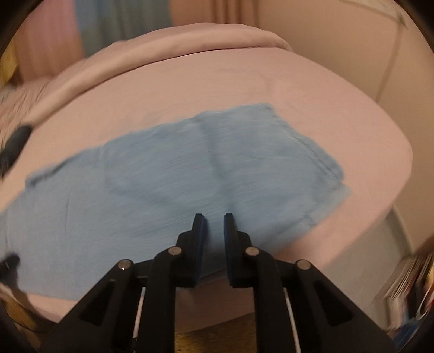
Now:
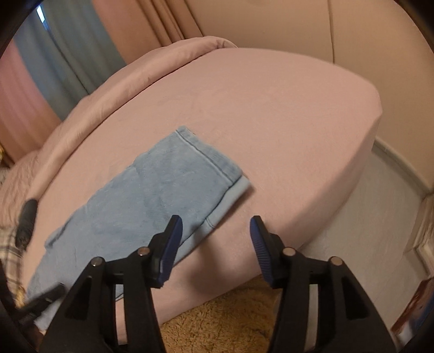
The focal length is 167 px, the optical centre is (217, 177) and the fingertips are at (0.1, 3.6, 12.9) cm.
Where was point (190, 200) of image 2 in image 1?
[289, 190]
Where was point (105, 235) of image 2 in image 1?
[133, 198]
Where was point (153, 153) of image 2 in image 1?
[233, 117]
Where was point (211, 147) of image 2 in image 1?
[311, 140]
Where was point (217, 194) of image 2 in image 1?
[324, 193]
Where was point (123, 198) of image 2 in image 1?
[177, 155]
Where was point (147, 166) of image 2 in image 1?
[225, 128]
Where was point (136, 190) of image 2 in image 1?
[202, 151]
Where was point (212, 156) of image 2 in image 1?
[316, 150]
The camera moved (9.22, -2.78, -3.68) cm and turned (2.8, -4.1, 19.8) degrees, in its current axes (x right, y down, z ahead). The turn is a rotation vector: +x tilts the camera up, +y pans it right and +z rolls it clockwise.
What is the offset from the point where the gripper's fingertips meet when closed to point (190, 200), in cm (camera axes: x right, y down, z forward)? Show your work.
Match in image 1: (289, 190)
Lens distortion: small
With the camera's turn undone = (289, 190) rotated by (-2.8, 4.1, -19.8) degrees = (305, 170)
Shift in x = 305 - 190 = 115 px
Pixels from centre = 305 - 217 = 88 px
Depth = (focal length * move right - pixels from centre * move ahead) / shift = (167 * 9.22 - 88 * (-3.68)) / 115 = (1539.74 - (-323.84)) / 115 = 1863.58 / 115 = 16.2 cm
Right of the camera = (x - centre x) * depth / focal length = (190 - 217) * 16.2 / 167 = -2.6 cm
Down from the camera = (y - centre y) * depth / focal length = (200 - 177) * 16.2 / 167 = 2.2 cm
From the fingertips = (right, down, depth) - fingertips = (-2.6, 2.2, 16.2) - (0.1, 3.6, 12.9) = (-2.7, -1.4, 3.3) cm
Would the fingertips close on that exact spot? no
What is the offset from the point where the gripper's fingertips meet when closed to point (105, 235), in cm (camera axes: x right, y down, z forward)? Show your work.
Match in image 1: (133, 198)
Lens distortion: too large to triangulate
Estimated depth ≈ 16.8 cm
Right of the camera ≈ -14.4 cm
Down from the camera ≈ 7.4 cm
From the fingertips = (right, down, depth) - fingertips = (-14.4, 7.4, 16.8) - (0.1, 3.6, 12.9) = (-14.5, 3.8, 3.9) cm
Would the fingertips close on that exact spot? no
